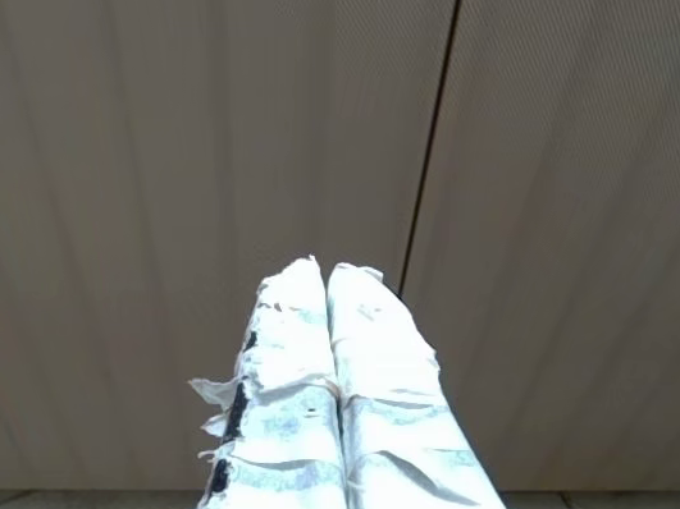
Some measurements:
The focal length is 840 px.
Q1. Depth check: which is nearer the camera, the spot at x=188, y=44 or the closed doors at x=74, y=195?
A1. The spot at x=188, y=44 is the nearer one.

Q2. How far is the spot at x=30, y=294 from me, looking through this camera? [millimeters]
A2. 487 mm from the camera.

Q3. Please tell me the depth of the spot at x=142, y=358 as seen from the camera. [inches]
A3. It's 21.5 in away.

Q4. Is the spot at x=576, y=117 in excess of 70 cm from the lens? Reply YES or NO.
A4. NO

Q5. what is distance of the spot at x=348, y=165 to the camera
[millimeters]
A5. It's 420 mm away.

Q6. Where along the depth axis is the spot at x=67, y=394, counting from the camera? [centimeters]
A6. Depth: 57.8 cm.

